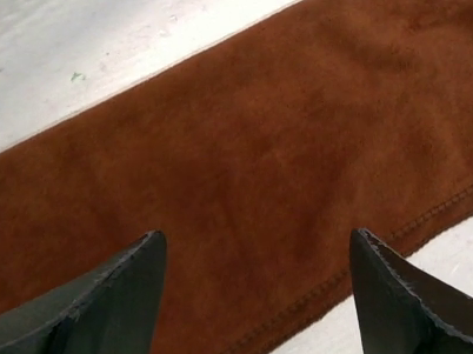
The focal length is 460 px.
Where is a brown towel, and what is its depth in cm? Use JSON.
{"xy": [439, 81], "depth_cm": 26.0}
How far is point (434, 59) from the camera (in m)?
0.259
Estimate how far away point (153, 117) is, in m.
0.223
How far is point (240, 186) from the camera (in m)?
0.234
